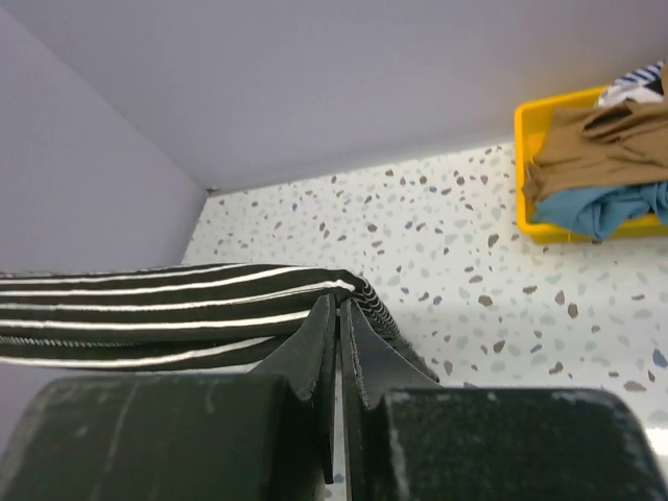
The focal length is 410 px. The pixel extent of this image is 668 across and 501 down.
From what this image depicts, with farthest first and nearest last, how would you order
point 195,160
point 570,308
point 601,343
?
point 195,160
point 570,308
point 601,343

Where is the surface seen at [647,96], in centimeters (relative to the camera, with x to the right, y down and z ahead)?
(41.2, -21.7, 54.8)

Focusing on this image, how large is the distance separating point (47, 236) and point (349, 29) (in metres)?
0.652

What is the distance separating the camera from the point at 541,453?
0.099 ft

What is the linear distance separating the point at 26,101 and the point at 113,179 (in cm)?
19.8

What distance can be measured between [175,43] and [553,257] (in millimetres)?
708

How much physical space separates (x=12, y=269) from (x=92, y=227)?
0.164 m

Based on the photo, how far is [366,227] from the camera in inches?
30.19

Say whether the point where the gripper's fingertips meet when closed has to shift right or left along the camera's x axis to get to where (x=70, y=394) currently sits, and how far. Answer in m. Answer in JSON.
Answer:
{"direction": "left", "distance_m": 0.021}

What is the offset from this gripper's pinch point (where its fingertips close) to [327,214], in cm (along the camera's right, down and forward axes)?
(-2.9, -10.4, 68.1)

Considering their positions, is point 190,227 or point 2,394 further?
point 190,227

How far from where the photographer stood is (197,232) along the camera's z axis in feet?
3.299

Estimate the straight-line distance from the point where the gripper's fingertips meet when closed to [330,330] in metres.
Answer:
0.042

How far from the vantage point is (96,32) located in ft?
2.356

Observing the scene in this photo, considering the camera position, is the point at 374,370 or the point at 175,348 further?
the point at 175,348

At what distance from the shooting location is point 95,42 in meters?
0.737

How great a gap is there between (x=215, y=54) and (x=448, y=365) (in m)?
0.641

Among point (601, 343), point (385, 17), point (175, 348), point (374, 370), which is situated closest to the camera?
point (374, 370)

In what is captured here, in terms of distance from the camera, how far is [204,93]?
791 mm

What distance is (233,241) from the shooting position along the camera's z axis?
923 millimetres

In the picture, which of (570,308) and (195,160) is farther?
(195,160)

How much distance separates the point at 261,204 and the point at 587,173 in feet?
2.137

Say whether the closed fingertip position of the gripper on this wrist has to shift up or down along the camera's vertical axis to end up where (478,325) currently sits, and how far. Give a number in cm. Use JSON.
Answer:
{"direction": "down", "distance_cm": 7.9}

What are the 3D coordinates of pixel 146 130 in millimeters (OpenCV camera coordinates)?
(-445, -286, 925)

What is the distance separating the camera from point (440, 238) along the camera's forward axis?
681 millimetres

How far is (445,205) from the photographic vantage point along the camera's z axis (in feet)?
2.327

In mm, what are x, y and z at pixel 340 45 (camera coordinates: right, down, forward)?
(-3, -337, 649)
